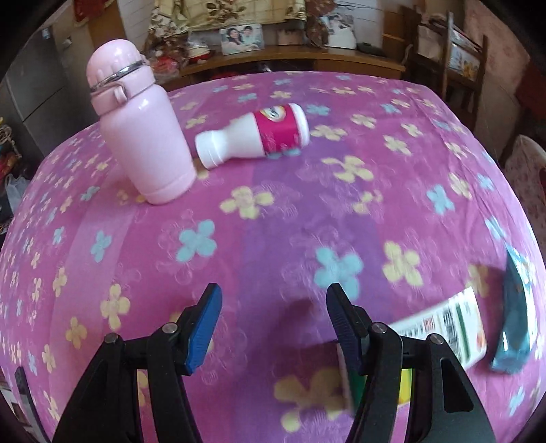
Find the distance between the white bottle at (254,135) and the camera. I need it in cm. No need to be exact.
18
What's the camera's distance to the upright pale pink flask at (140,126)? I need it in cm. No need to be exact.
12
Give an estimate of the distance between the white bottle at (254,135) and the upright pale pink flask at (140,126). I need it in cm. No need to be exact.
10
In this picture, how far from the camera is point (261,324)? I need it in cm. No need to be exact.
13
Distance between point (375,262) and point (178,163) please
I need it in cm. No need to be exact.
19
